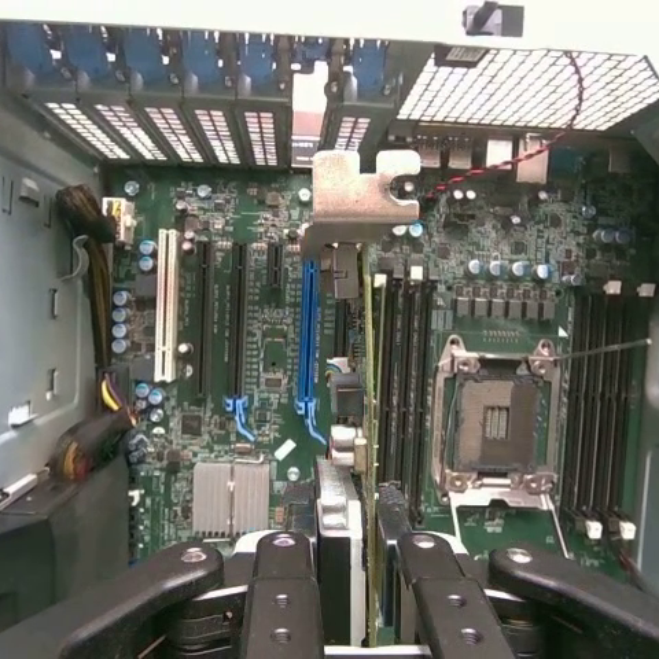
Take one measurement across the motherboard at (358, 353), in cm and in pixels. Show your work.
True size ≈ 31.9 cm
Endpoints: (112, 346), (643, 363)
Size in pixels = √((643 - 112)² + (363 - 346)²) = 531 px
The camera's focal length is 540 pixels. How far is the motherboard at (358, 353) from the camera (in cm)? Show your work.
Depth = focal length × true size / size in pixels = 540 × 31.9 / 531 = 32.4 cm
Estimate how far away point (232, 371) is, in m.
0.316
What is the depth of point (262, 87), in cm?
20.6
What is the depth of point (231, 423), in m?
0.320
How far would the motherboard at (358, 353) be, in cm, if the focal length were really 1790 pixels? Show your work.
Depth = focal length × true size / size in pixels = 1790 × 31.9 / 531 = 107.5 cm
